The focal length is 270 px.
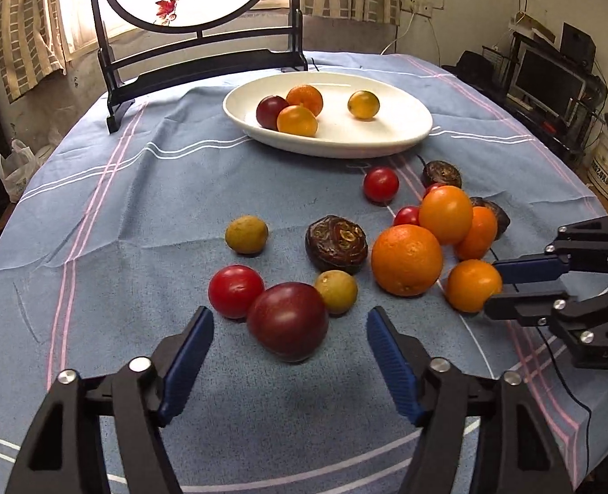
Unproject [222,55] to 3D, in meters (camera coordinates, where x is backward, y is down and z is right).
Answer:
(-0.372, -0.336, -0.139)

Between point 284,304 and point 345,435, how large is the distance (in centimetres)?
7.6

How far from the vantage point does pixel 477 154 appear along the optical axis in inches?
11.57

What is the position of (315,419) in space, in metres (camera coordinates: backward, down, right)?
(-0.118, 0.088, 0.007)

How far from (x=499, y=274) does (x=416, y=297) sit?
0.060 meters

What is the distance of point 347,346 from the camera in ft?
0.475

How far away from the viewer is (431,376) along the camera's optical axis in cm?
7.1

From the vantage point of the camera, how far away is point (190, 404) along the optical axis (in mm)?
117

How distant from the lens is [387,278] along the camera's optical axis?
154 mm

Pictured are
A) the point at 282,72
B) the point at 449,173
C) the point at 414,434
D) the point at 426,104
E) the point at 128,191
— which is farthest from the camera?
the point at 282,72

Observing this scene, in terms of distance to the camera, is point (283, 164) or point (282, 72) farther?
point (282, 72)

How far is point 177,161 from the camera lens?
0.253 meters

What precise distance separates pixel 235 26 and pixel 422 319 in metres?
1.190

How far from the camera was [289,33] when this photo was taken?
372 mm

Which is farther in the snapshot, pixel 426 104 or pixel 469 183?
pixel 426 104

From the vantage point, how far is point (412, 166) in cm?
25.8

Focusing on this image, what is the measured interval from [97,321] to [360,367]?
0.172 m

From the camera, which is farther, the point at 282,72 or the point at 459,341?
the point at 282,72

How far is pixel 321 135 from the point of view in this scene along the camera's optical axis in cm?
27.9

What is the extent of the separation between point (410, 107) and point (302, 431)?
37.4 centimetres

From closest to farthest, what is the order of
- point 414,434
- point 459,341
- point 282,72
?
point 414,434 < point 459,341 < point 282,72

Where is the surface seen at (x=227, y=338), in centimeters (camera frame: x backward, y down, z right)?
(-14.4, 5.3, -4.3)

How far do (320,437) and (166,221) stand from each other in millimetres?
188
